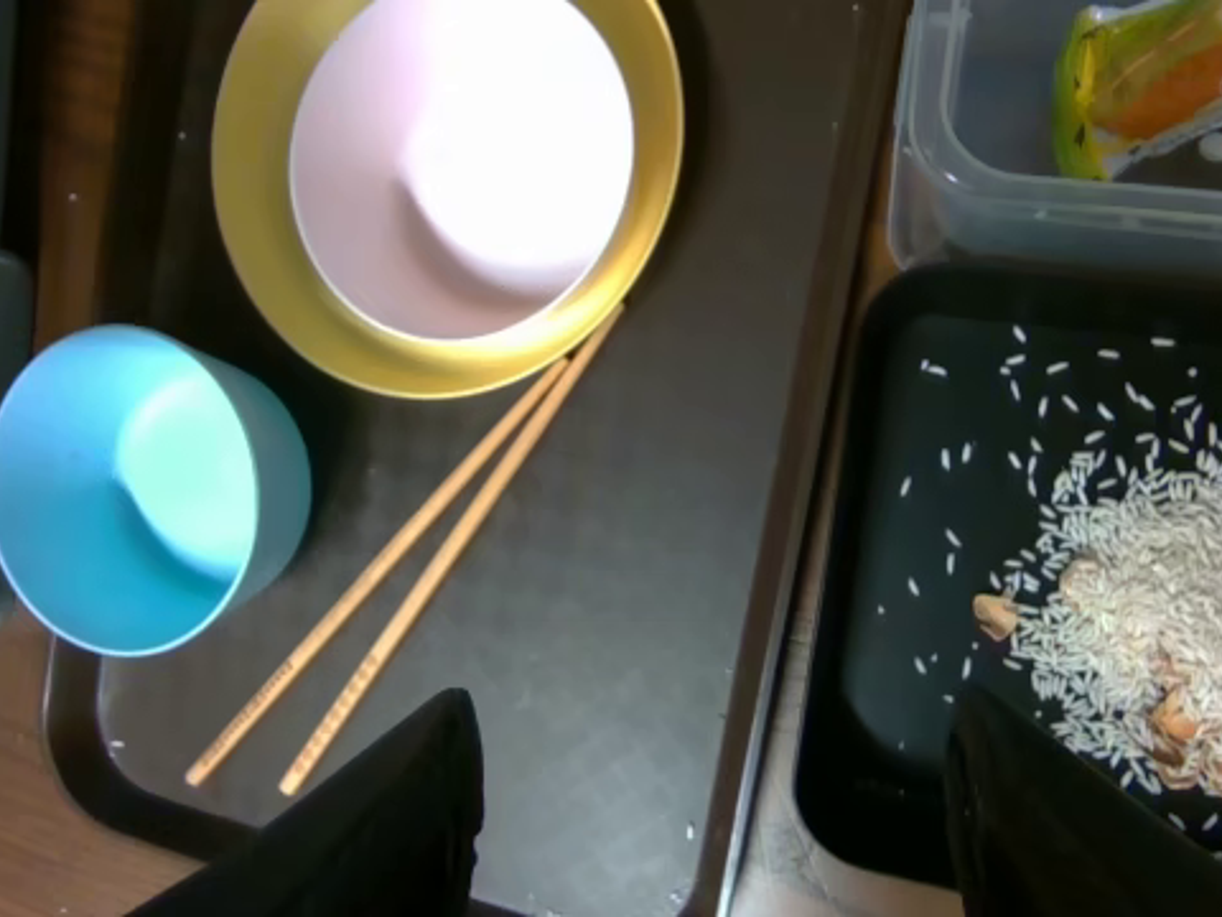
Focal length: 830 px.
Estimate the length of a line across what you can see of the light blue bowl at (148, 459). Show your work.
Actual span: about 11.6 cm
Edge pixels: (6, 572), (267, 390)
Apparent span = sqrt((267 - 6)^2 + (572 - 390)^2) = 318 px
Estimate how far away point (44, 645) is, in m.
0.358
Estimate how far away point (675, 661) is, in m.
0.305
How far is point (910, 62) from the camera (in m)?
0.190
